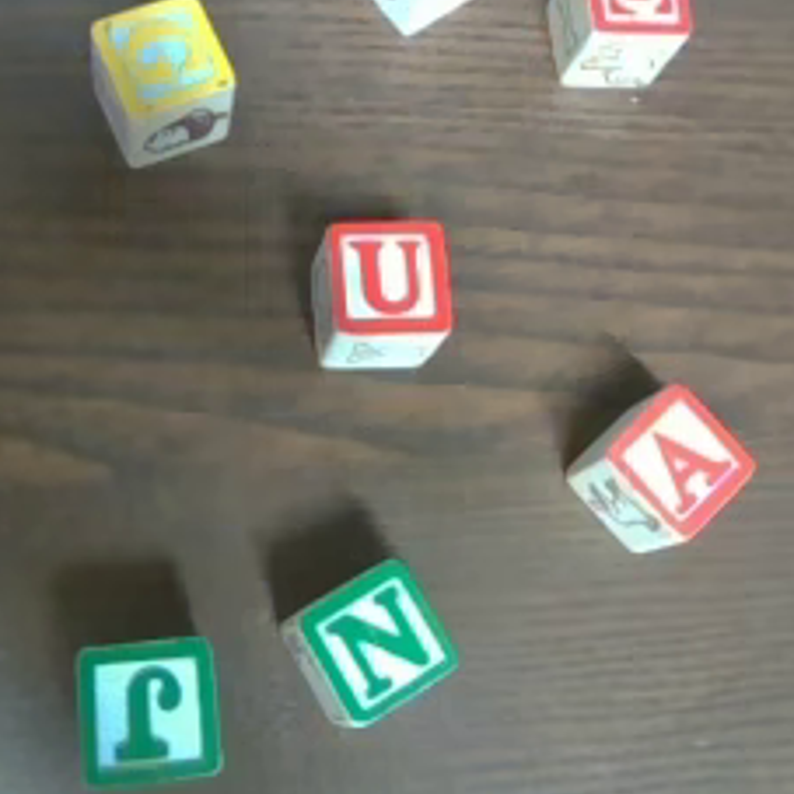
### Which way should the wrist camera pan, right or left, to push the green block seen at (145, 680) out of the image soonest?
right

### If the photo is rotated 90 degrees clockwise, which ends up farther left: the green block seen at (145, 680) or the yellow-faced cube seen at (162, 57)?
the green block

